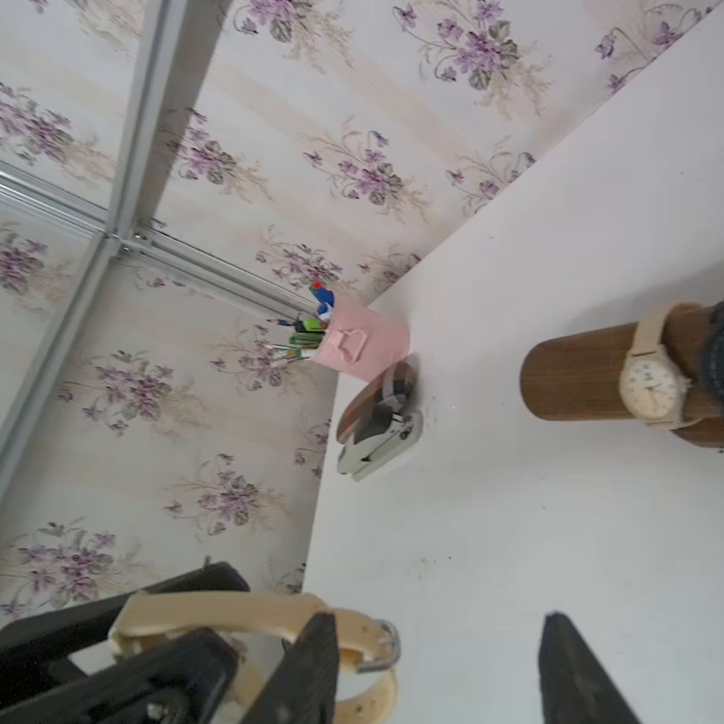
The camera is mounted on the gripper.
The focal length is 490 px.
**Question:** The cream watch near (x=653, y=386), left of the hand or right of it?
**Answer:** right

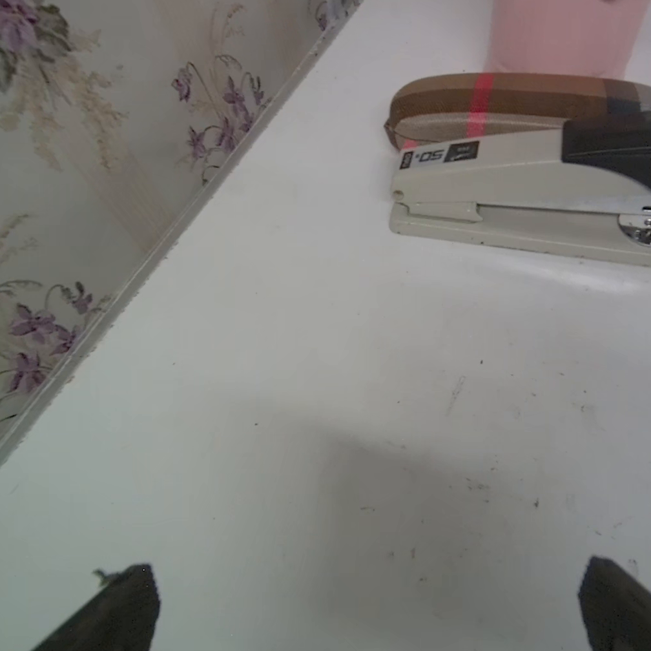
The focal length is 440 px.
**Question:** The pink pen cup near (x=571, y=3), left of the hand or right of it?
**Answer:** right

